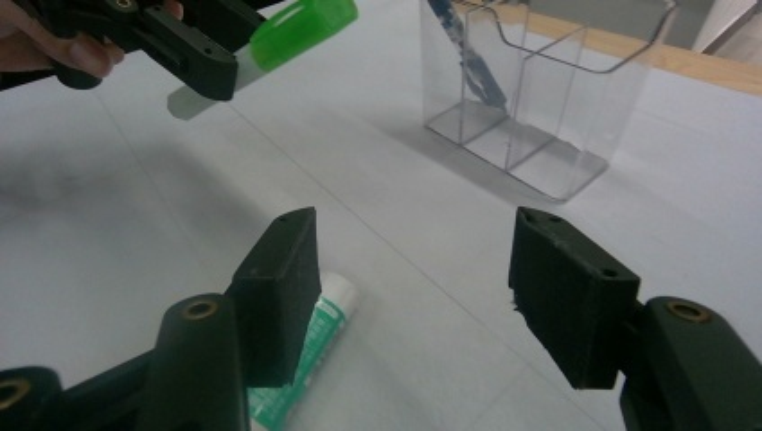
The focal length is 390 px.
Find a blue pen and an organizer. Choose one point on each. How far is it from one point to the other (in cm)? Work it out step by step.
Blue pen: pixel (480, 79), depth ≈ 23.7 cm
Organizer: pixel (536, 74), depth ≈ 20.3 cm
Offset across the image ≈ 2.2 cm
Depth offset = 23.7 − 20.3 = 3.4 cm
Total distance = √(offset across the image² + depth offset²) = √(2.2² + 3.4²) = 4.0 cm
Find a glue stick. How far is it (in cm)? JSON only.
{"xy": [274, 401], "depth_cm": 15.3}
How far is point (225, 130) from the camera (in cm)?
33.7
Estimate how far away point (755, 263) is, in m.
0.201
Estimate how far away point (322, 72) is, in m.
0.396
